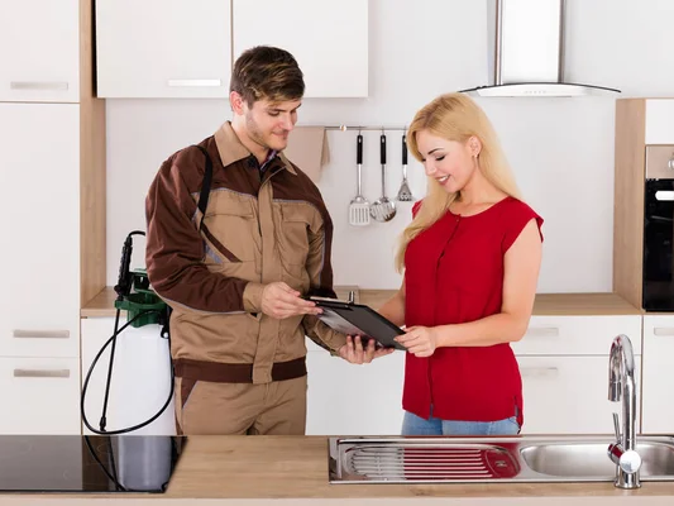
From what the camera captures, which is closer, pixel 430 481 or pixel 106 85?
pixel 430 481

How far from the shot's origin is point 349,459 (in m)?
2.12

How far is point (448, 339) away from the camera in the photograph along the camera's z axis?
2.42m

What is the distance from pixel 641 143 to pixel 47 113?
2.14 m

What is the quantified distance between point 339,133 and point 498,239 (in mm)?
1783

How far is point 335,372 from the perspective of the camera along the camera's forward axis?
12.5ft

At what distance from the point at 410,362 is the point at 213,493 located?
0.83 m

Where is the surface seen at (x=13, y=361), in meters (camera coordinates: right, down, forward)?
(-1.17, 0.39, 3.80)

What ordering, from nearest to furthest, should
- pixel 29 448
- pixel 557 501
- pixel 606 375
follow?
pixel 557 501 → pixel 29 448 → pixel 606 375

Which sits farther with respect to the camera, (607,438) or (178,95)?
(178,95)

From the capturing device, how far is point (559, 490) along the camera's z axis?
1.91 metres

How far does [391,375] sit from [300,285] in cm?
120

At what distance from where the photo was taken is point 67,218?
149 inches

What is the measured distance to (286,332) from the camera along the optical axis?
2.64 metres

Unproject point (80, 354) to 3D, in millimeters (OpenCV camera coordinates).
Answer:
(-922, 366, 3767)

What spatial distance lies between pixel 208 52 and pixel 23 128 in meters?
0.71

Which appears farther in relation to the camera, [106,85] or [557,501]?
[106,85]

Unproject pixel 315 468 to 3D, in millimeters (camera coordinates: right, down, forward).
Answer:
(-42, 421, 2044)

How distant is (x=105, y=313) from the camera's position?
12.3ft

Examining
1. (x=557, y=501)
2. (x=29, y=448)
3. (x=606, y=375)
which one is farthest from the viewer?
(x=606, y=375)

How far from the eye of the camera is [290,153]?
4053 mm

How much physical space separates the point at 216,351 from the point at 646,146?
1956 mm

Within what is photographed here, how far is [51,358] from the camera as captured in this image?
3.78 meters
